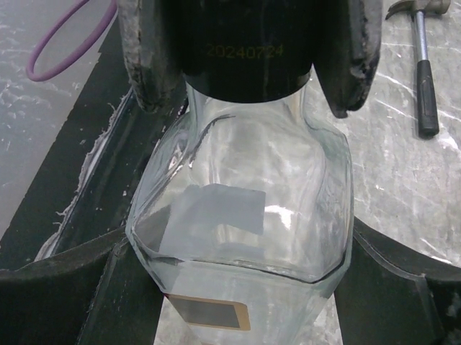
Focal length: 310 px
The left-right offset of the black tool handle at pixel (427, 100) with respect to the end effector is 17 centimetres to the right.
Looking through the camera, the black tool handle at pixel (427, 100) is about 30 centimetres away.
